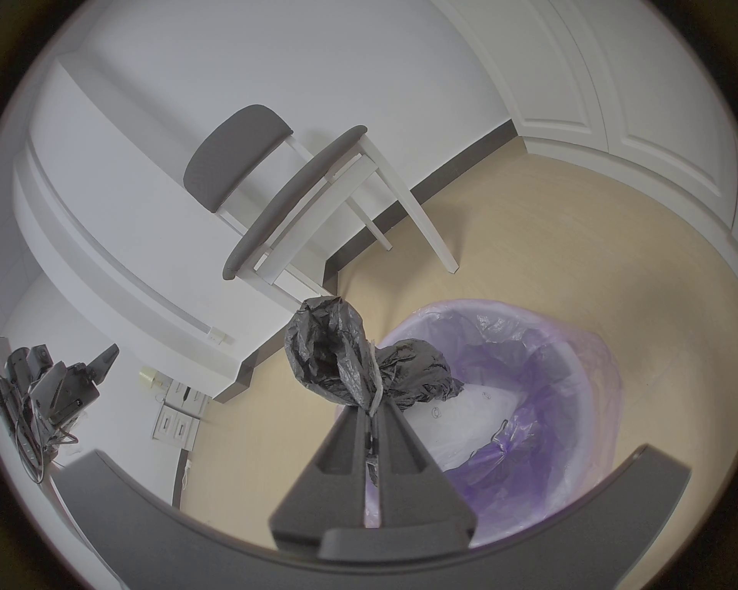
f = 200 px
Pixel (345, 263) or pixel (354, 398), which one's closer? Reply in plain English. Pretty sure it's pixel (354, 398).
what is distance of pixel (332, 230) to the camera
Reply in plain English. Pixel (332, 230) sits about 0.936 meters away.
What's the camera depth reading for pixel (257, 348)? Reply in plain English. Estimated at 1.019 meters.
